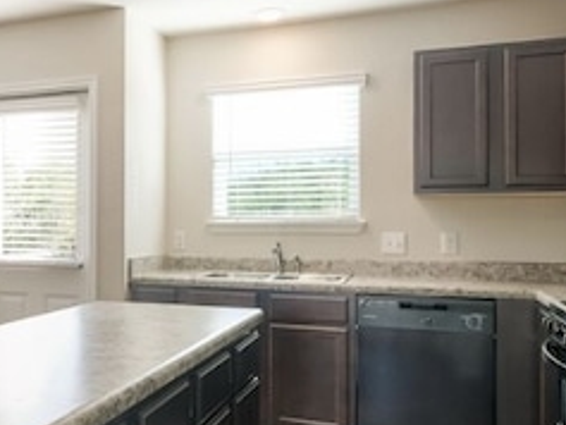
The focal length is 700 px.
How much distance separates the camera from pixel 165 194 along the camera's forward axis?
4749 mm

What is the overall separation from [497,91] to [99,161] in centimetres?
220

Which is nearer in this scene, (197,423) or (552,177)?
(197,423)

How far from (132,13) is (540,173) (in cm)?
238

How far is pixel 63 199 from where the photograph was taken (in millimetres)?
4172

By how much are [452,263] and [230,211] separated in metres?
1.35

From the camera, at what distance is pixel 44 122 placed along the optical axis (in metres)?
4.21

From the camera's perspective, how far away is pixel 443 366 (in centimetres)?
386

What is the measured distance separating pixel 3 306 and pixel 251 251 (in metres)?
1.66

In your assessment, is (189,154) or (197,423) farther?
(189,154)

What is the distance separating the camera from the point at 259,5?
13.8 ft

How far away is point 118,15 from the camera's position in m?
4.05

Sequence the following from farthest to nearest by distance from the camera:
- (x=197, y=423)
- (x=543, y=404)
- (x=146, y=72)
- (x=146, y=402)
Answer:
(x=146, y=72) > (x=543, y=404) > (x=197, y=423) > (x=146, y=402)

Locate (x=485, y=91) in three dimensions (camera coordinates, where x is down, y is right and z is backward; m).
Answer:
(-0.64, 1.02, -4.07)

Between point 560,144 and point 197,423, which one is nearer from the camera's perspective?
point 197,423

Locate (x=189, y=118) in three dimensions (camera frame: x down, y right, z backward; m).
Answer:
(-0.65, -0.65, -4.76)

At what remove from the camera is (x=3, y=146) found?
430cm

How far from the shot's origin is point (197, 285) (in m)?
4.01

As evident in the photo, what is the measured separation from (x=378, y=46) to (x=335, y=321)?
173 centimetres

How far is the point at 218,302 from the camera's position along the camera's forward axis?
4.00 metres

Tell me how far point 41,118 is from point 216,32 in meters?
1.32

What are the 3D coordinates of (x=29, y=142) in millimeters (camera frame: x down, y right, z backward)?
(-455, -1617, -4241)

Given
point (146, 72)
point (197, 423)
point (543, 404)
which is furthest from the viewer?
point (146, 72)
